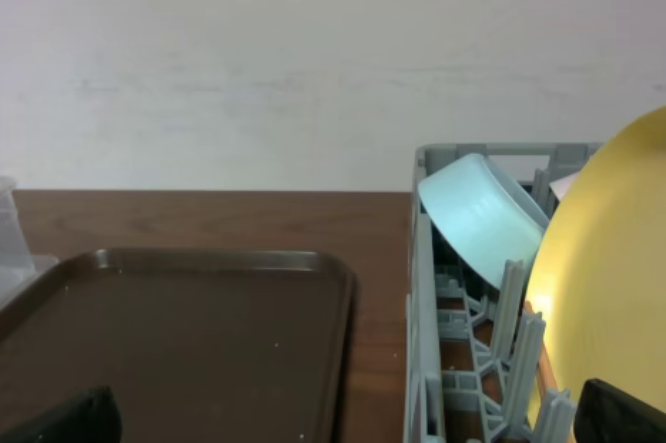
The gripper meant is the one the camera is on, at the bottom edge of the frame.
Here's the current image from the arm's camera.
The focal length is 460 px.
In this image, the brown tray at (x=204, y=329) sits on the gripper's left.
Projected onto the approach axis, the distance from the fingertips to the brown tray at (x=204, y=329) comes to 9.7 inches.
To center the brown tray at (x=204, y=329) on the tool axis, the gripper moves 4.4 inches to the left and 5.6 inches down.
